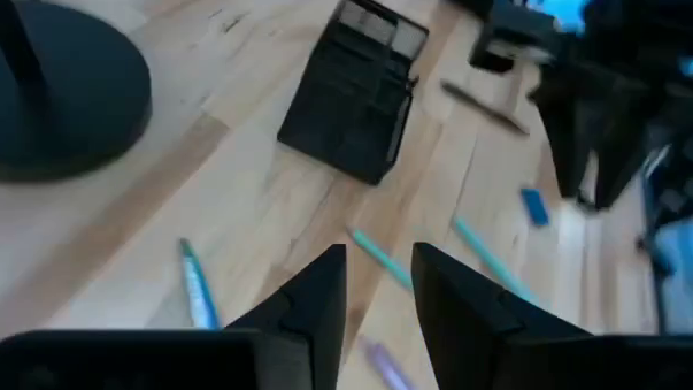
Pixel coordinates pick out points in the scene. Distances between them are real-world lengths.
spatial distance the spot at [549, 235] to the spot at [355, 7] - 32.1 cm
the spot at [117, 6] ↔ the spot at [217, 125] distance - 15.5 cm
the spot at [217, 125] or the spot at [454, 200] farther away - the spot at [454, 200]
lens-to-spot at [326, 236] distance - 31.2 cm
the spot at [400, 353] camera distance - 28.7 cm
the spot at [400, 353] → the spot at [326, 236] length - 10.9 cm
